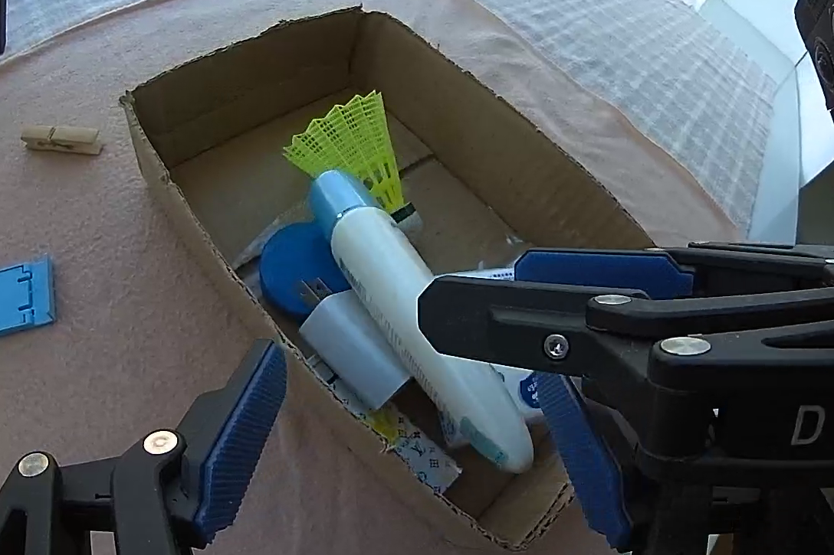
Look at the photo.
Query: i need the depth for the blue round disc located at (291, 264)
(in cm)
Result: 21.8 centimeters
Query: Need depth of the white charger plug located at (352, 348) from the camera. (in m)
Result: 0.181 meters
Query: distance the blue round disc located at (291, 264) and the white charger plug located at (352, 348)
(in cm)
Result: 5.8 centimeters
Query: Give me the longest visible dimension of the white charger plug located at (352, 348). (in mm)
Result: 47 millimeters
